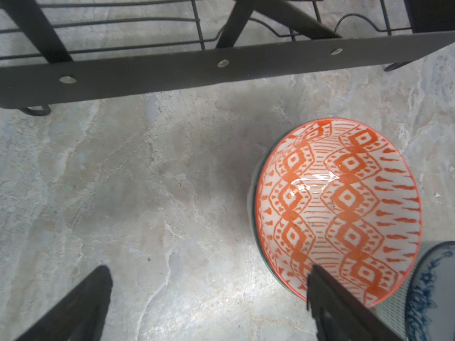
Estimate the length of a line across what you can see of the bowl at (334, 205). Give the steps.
True size ≈ 12.0 cm
Edge pixels: (248, 199), (421, 221)
Apparent size = √((421 - 248)² + (221 - 199)²) = 174 px
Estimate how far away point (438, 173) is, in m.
0.259
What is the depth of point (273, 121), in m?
0.215
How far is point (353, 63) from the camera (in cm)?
20.1
